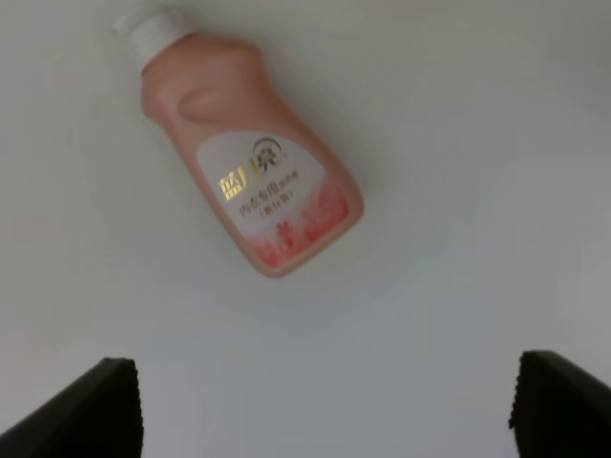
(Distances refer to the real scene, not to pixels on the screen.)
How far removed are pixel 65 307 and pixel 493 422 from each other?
22.3 centimetres

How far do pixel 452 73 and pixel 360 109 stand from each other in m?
0.045

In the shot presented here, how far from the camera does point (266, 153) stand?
24.8 cm

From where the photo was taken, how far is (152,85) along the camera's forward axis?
0.255 meters

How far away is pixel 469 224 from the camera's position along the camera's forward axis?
280 millimetres

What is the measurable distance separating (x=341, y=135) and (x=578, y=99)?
109 millimetres

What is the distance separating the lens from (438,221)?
0.280m

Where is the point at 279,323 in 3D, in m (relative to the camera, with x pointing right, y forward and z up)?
(-0.012, 0.292, -0.048)

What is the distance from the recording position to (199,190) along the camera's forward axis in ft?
0.921

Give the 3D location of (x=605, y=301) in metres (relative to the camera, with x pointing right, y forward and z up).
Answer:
(0.147, 0.284, -0.036)

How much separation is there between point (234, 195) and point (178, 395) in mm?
117

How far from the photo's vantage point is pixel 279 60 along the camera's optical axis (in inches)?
10.60

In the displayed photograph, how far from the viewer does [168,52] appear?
25.3 cm

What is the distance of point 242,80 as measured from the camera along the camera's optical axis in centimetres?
24.9

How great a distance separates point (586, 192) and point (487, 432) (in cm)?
12.9

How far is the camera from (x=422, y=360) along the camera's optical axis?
0.292 m

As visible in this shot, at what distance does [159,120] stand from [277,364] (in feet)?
0.434

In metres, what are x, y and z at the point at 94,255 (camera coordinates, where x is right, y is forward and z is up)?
(-0.103, 0.289, -0.014)
